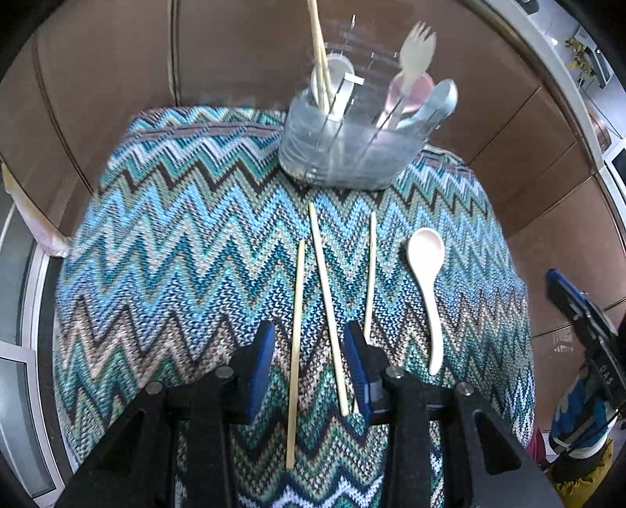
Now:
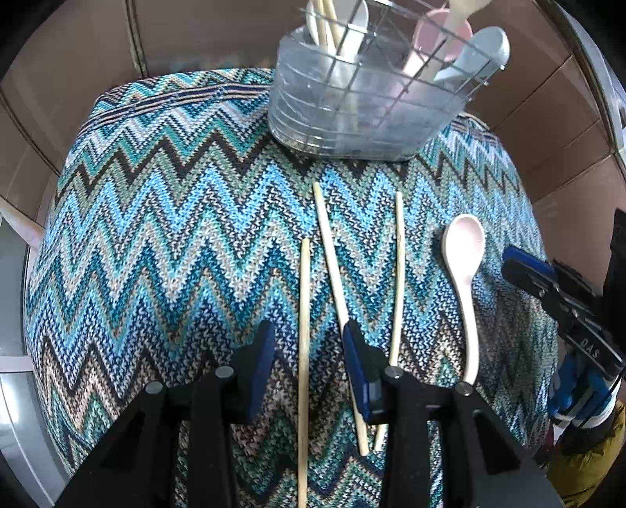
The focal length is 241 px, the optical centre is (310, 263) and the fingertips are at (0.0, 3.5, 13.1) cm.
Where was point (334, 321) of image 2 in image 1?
[320, 299]
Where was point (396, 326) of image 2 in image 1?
[369, 309]
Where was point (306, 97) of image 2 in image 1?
[307, 140]
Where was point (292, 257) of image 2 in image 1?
[292, 253]
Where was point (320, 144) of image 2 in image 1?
[315, 175]
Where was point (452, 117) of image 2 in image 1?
[417, 154]
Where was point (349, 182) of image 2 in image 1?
[335, 204]
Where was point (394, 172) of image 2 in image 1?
[371, 198]
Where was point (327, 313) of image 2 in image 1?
[315, 293]
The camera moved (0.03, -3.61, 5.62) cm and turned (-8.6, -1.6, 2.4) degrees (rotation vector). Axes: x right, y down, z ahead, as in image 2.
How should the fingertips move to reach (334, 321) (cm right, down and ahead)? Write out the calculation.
Same point in image 1: (320, 299)
Lens distortion: small
With the camera's turn undone = (320, 299) rotated by (8.6, 1.6, -2.4) degrees = (327, 262)
Disparity in y = 262 - 321 = -59 px
Pixels from centre = 262 - 263 = -1 px
Depth = (focal length × move down - pixels from centre × move ahead) / disparity = (241 × (-3.61) - (-1) × 5.62) / (-59) = (-870.01 - (-5.62)) / (-59) = -864.39 / (-59) = 14.7 cm
Right of the camera = (x - centre x) × depth / focal length = (334 - 310) × 14.7 / 241 = 1.5 cm
Down from the camera = (y - centre y) × depth / focal length = (321 - 263) × 14.7 / 241 = 3.5 cm
From the fingertips = (right, down, depth) - fingertips = (1.5, 3.5, 14.7) - (0.0, 3.5, 13.1) = (1.5, 0.0, 1.6) cm
Would closing now pinch that exact spot? maybe
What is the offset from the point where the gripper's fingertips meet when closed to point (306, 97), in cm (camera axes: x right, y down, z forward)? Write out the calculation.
Same point in image 1: (307, 140)
Lens distortion: too large to triangulate
Depth by eye ≈ 11.7 cm
Right of the camera ≈ -0.2 cm
Down from the camera ≈ -9.8 cm
From the fingertips = (right, down, depth) - fingertips = (-0.2, -9.8, 11.7) - (0.0, 3.5, 13.1) = (-0.2, -13.3, -1.4) cm
Would closing now pinch that exact spot? no
